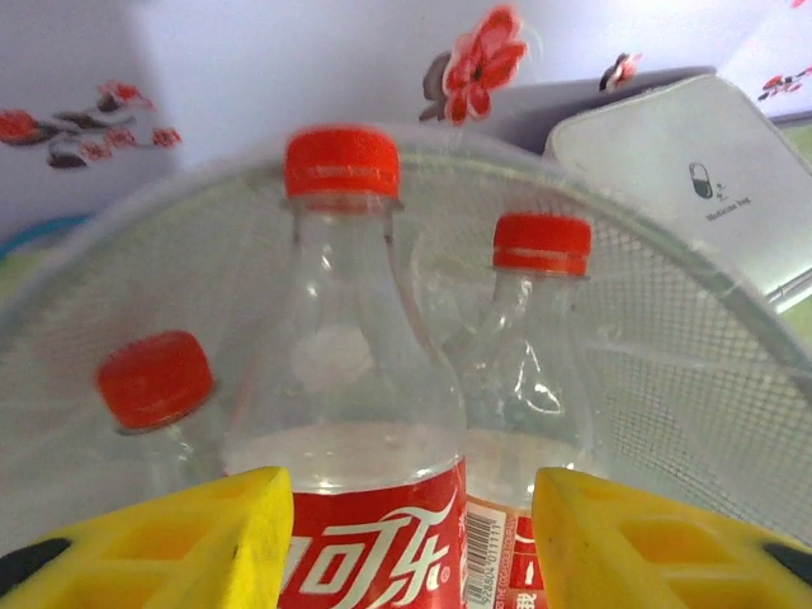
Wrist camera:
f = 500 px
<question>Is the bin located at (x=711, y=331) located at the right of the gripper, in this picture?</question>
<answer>yes</answer>
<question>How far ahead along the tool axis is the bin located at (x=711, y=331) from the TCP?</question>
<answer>It's 6.7 centimeters.</answer>
